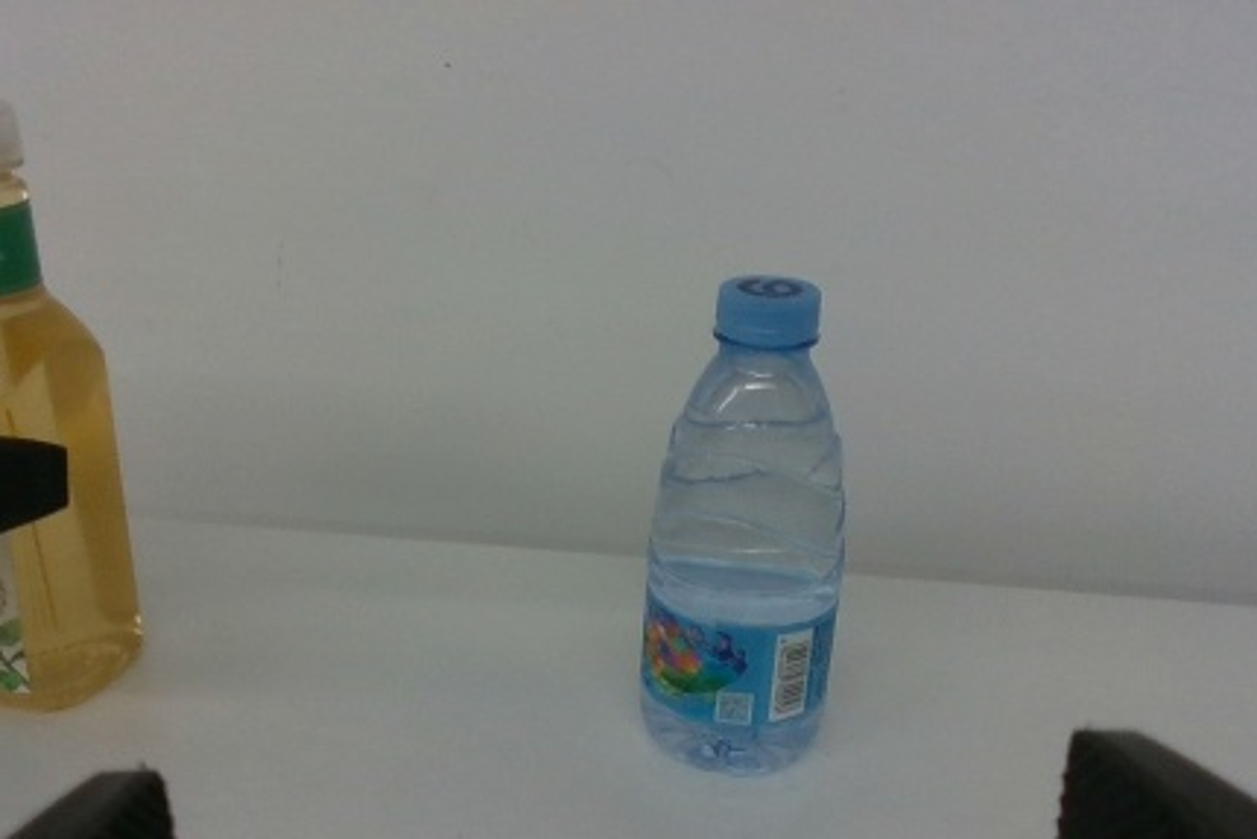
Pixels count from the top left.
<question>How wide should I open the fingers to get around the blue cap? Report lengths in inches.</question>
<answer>1.3</answer>
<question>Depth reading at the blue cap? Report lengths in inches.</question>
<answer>16.7</answer>
